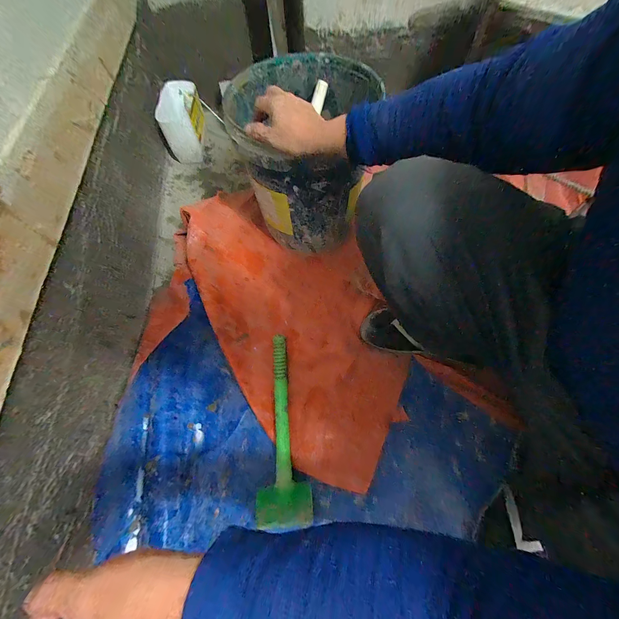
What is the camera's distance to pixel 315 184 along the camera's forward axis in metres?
0.533

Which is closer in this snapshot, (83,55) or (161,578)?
(161,578)

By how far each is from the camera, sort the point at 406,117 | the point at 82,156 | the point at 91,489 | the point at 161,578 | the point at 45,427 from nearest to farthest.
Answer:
1. the point at 161,578
2. the point at 406,117
3. the point at 45,427
4. the point at 91,489
5. the point at 82,156

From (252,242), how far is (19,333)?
507 millimetres

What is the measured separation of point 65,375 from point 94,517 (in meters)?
0.240

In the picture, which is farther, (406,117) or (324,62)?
(324,62)

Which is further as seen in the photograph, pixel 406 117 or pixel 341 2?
pixel 341 2

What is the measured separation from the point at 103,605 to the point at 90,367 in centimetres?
37.1

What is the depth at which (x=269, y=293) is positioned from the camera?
703mm

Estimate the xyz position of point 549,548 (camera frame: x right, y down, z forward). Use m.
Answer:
(0.370, 0.369, 0.411)

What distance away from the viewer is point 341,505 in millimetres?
489

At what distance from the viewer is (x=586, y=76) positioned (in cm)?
23.4

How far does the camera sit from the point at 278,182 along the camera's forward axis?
1.781ft

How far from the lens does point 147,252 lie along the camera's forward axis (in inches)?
27.67

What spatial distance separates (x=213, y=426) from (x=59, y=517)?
0.799ft

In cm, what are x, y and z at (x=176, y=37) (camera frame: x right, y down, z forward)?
(-42.6, -87.0, 85.4)

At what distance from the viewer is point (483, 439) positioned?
510mm

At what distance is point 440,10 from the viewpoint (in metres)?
0.691

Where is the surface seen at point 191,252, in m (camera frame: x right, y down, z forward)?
(-0.291, -0.139, 0.655)

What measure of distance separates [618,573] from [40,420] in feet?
2.749

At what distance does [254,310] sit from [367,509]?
475mm

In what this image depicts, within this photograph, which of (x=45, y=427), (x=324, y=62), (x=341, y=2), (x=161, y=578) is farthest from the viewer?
(x=341, y=2)

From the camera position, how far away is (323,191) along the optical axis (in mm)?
546
